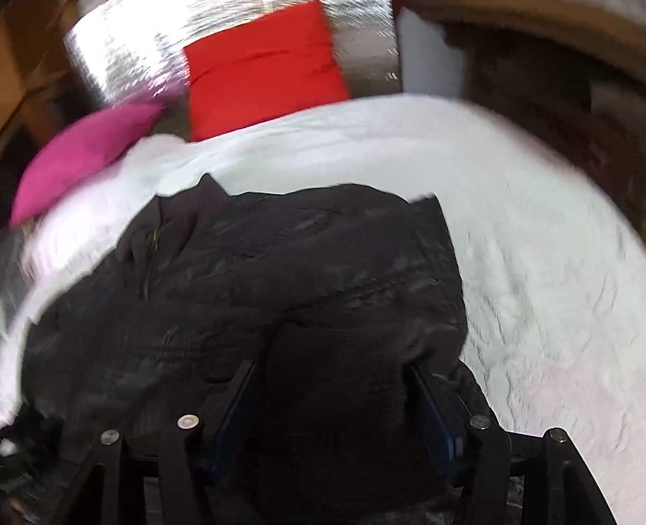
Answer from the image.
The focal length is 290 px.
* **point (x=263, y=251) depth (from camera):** 19.6 cm.
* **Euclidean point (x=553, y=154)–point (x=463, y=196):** 21.3 cm.
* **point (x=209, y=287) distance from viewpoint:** 17.8 cm.
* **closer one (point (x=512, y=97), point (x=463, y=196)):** Point (x=463, y=196).
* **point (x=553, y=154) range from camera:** 28.6 cm.
